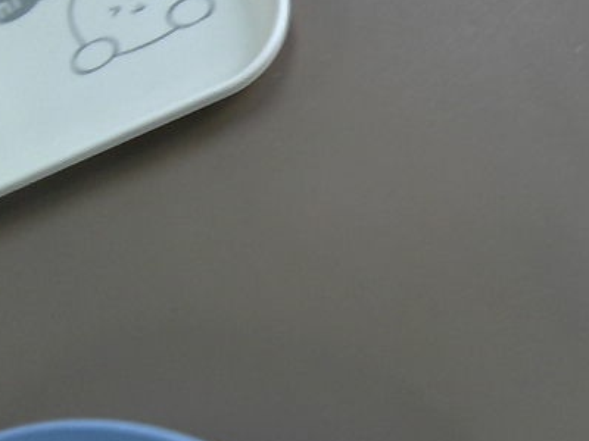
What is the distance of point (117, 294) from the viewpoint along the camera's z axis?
24.9cm

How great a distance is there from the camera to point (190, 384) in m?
0.24

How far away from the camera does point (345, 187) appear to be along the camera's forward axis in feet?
0.77

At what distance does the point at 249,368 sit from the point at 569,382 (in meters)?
0.10

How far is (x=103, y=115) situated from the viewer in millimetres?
261

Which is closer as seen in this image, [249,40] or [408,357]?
[408,357]

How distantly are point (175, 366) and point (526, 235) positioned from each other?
0.13 meters

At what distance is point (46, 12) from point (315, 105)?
0.12 m

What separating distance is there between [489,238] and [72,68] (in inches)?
6.65

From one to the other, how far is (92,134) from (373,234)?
0.11 metres

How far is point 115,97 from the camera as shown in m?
0.26

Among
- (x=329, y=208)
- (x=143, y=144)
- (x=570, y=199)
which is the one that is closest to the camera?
(x=570, y=199)

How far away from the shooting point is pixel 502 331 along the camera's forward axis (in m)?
0.21

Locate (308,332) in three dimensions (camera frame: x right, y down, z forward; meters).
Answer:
(0.005, 0.038, 0.229)

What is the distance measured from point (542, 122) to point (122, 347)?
0.16 m

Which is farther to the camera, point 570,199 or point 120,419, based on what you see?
point 120,419

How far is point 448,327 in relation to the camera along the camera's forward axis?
0.716 ft

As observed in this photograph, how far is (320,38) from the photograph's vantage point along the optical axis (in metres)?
0.25

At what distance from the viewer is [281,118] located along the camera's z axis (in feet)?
0.80

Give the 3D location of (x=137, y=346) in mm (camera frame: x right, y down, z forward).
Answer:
(-54, 44, 244)

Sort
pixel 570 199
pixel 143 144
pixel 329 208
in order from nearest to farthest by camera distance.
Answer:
pixel 570 199 < pixel 329 208 < pixel 143 144

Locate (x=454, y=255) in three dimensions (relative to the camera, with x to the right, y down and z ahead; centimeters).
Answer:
(5.3, 1.1, 22.2)

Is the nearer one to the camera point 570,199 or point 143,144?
point 570,199
